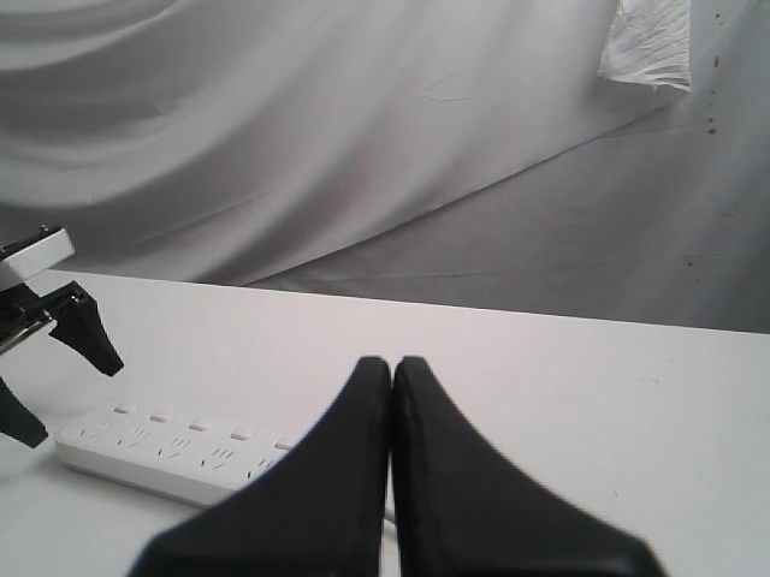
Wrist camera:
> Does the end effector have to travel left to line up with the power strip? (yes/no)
yes
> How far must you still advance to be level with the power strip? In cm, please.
26.9 cm
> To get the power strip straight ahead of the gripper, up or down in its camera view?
down
